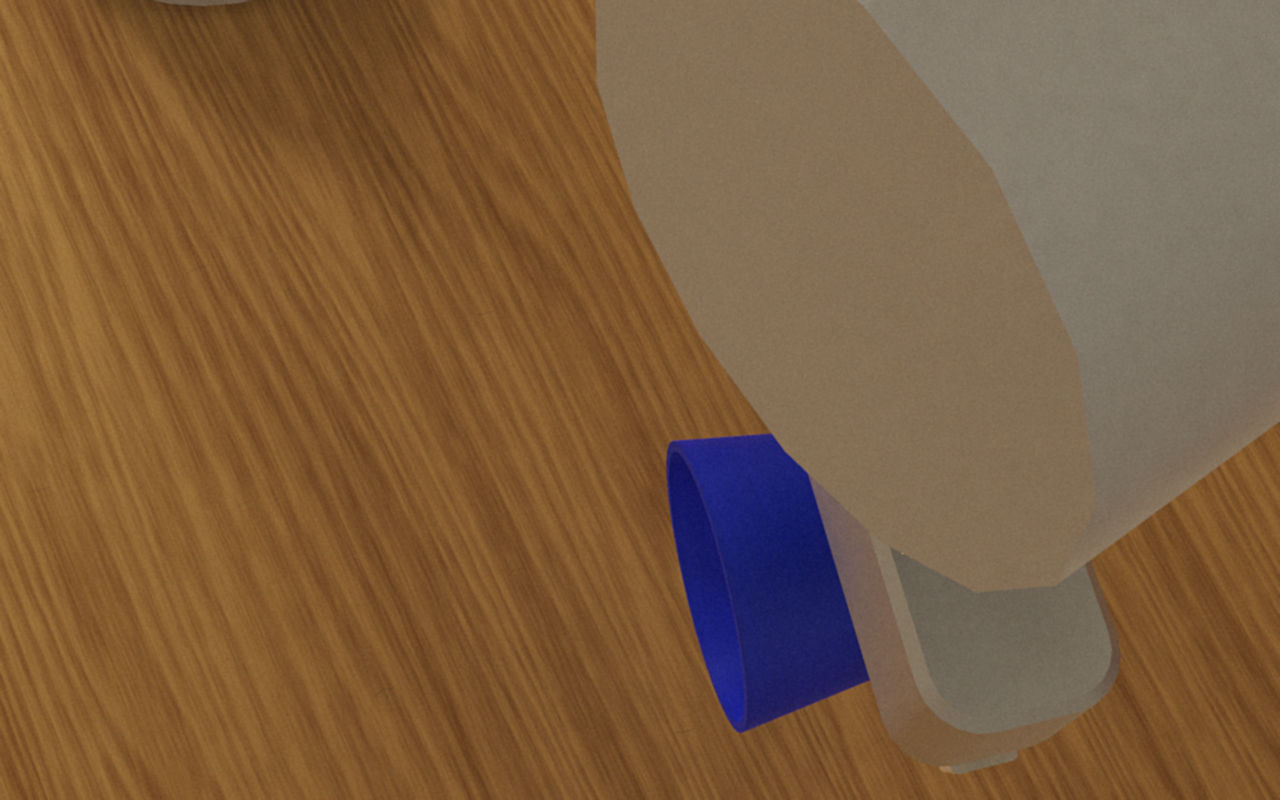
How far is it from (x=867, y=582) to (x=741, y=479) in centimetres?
8.2

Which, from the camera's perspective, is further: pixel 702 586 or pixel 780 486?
pixel 702 586

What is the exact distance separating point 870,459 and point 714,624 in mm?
271

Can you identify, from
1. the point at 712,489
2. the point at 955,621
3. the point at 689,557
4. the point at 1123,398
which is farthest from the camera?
the point at 689,557

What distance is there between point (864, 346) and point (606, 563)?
371 millimetres

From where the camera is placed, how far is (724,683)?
53.0 centimetres

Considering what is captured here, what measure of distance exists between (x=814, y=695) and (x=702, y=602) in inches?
2.49

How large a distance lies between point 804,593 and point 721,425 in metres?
0.176

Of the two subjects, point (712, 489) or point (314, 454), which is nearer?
point (712, 489)

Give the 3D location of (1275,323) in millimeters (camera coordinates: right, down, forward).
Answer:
(80, -10, 232)

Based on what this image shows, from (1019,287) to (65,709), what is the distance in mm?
444

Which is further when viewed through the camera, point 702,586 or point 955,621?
point 702,586

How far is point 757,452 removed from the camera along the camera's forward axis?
1.617 ft

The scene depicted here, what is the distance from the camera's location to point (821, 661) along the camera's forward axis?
1.580 ft

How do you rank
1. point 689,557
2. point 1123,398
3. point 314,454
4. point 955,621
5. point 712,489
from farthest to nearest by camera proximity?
1. point 314,454
2. point 689,557
3. point 712,489
4. point 955,621
5. point 1123,398

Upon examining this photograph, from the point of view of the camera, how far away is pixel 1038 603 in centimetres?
38.9

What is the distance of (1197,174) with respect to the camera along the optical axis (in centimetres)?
21.7

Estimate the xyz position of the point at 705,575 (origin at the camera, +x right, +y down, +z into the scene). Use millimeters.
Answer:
(20, 52, 547)

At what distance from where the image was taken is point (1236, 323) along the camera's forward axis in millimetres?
227

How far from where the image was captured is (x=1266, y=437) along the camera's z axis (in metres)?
0.675

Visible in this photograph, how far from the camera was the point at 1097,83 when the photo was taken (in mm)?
212

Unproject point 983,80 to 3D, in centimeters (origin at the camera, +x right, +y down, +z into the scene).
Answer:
(3.9, -3.7, 21.0)

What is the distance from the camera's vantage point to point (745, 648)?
18.52 inches
